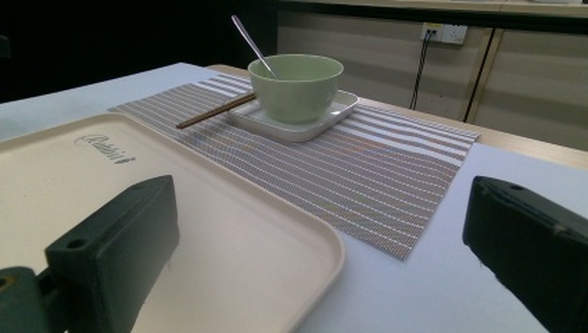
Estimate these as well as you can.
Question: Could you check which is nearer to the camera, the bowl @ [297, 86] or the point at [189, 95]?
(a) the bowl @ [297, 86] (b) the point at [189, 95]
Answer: (a) the bowl @ [297, 86]

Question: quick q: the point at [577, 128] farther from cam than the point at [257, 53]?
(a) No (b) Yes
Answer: (b) Yes

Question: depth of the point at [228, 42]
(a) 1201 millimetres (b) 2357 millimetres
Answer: (a) 1201 millimetres

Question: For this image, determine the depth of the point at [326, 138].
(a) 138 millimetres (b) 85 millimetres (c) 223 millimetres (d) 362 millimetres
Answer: (d) 362 millimetres

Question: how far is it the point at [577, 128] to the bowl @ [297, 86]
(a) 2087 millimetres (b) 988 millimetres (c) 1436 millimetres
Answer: (c) 1436 millimetres

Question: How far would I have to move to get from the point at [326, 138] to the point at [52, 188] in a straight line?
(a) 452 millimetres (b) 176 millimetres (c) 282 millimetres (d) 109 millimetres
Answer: (c) 282 millimetres

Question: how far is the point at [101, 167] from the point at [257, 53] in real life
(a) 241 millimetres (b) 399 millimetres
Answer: (a) 241 millimetres

